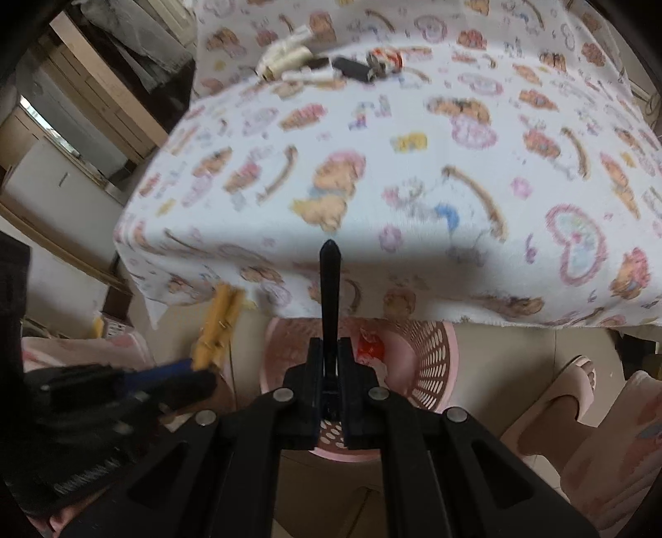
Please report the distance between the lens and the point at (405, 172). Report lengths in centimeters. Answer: Looks like 9.8cm.
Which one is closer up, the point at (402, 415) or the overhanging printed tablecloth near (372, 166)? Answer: The point at (402, 415) sits closer.
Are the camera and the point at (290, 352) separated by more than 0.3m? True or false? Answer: true
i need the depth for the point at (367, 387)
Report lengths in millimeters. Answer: It's about 84mm away.
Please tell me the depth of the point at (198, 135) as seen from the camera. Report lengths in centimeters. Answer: Depth: 19.5cm.
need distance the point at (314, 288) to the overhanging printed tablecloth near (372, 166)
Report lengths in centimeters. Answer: That's roughly 10.8cm.
